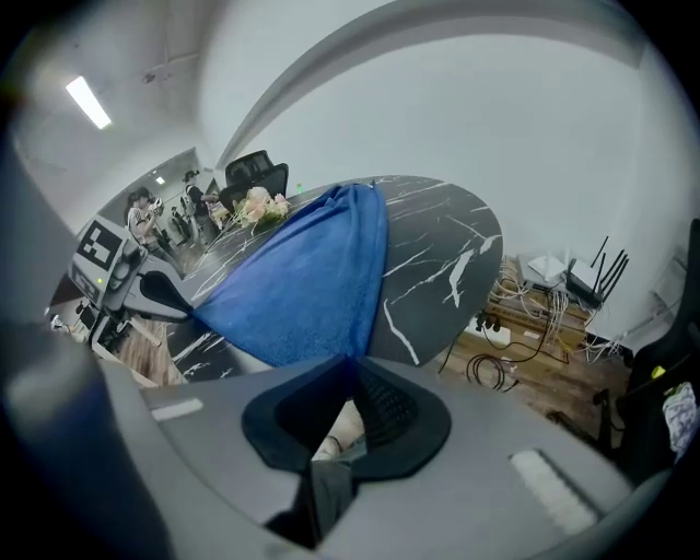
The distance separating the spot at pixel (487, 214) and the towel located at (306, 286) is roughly 12.3 in.
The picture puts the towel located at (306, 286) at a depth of 7.2 in.
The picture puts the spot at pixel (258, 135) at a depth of 49.2 in.
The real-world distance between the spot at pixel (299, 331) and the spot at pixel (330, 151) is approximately 48.1 in.
